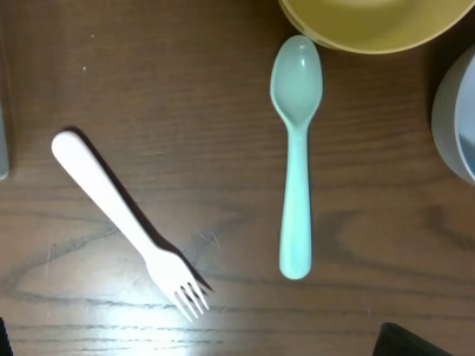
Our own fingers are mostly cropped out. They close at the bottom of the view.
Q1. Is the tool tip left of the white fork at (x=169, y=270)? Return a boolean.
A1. false

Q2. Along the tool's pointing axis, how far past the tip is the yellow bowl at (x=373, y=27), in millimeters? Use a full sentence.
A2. In the gripper's forward direction, the gap from the tips to the yellow bowl at (x=373, y=27) measures 187 millimeters.

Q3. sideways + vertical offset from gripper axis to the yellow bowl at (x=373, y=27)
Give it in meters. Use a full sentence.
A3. It's 0.114 meters right and 0.077 meters up in the gripper's frame.

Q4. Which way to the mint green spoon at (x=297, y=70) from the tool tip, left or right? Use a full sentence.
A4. The mint green spoon at (x=297, y=70) is positioned to the gripper's right.

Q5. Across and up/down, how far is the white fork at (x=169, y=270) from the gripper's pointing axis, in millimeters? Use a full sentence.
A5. It's 13 millimeters left and 83 millimeters down in the gripper's frame.

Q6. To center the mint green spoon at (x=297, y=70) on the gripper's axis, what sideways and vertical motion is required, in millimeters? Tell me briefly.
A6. Go 70 millimeters right and 52 millimeters up.

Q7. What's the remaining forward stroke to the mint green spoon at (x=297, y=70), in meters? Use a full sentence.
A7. The approach depth from the fingertips to the mint green spoon at (x=297, y=70) is about 0.185 meters.

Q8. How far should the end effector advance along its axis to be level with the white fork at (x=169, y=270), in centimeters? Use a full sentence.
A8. Along the gripper's pointing direction, the white fork at (x=169, y=270) lies ahead of the fingertips by 16.2 centimeters.

